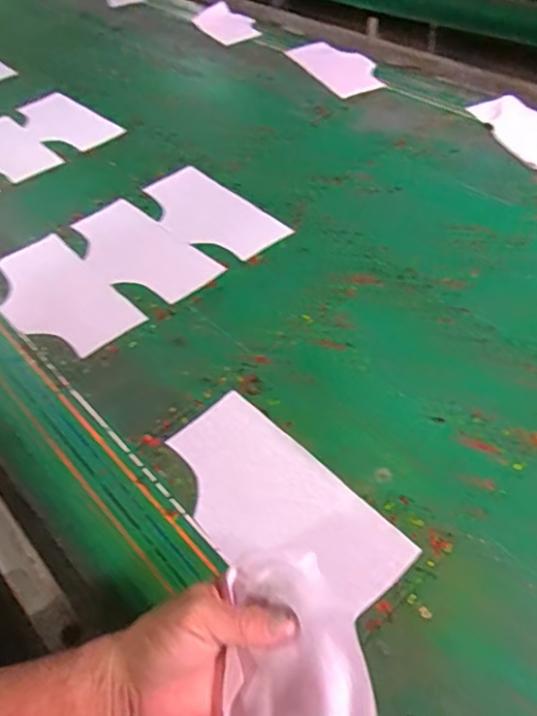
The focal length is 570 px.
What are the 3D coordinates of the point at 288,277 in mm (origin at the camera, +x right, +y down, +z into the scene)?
(32, -128, 912)

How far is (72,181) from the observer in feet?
4.199

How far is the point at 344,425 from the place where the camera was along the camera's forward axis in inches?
28.64

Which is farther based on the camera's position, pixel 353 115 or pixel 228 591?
pixel 353 115

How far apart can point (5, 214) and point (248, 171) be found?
0.535 metres

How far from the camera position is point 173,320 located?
87.5cm

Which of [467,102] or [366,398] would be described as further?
[467,102]

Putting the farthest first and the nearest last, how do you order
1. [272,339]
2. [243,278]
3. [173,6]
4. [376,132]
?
[173,6]
[376,132]
[243,278]
[272,339]

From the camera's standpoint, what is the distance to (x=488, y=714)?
0.502m

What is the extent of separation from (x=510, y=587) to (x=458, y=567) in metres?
0.053

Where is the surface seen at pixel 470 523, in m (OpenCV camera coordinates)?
(0.222, 0.182, 0.620)

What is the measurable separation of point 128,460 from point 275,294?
34.1 cm

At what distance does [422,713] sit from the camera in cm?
50.7

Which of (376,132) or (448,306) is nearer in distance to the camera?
(448,306)

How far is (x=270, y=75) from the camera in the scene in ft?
4.870

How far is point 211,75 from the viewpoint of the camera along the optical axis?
1541 mm

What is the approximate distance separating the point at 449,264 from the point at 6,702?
31.58 inches

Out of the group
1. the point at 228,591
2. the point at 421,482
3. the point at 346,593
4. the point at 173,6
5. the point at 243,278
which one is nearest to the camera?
the point at 228,591

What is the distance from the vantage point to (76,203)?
129.1 centimetres

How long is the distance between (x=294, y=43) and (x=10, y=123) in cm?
76.7

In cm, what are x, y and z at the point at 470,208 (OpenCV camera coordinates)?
(35.9, -26.5, 100.9)

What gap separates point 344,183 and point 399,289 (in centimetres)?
29.8

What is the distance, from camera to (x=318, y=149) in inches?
46.14
